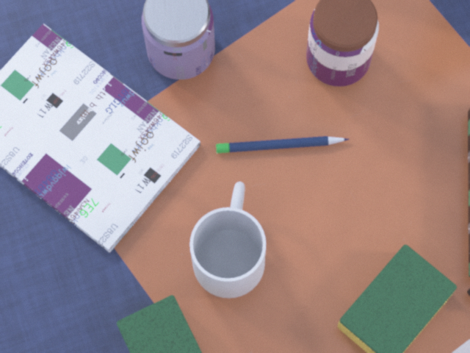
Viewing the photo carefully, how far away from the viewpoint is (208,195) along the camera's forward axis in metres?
1.297

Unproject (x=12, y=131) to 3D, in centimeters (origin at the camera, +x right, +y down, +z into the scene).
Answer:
(-23.5, -4.8, 130.6)

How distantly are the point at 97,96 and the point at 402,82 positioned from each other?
32.7cm

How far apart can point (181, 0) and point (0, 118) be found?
23.3 centimetres

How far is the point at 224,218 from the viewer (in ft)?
4.059

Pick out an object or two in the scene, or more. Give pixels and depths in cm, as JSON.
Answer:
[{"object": "sponge", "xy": [396, 304], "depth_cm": 122.5}, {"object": "jar", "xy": [341, 40], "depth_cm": 123.4}]

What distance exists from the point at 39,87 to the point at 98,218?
159 millimetres

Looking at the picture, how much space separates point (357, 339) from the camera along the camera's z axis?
1228 millimetres

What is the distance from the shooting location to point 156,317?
1.219 meters

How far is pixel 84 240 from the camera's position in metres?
1.283

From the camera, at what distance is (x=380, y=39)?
4.426 ft

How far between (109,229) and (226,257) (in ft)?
0.408

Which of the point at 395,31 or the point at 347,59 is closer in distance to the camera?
the point at 347,59

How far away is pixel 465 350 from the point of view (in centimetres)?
186.9

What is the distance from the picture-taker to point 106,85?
4.334 feet

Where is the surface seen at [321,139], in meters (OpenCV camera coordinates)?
(0.091, -0.039, 1.304)
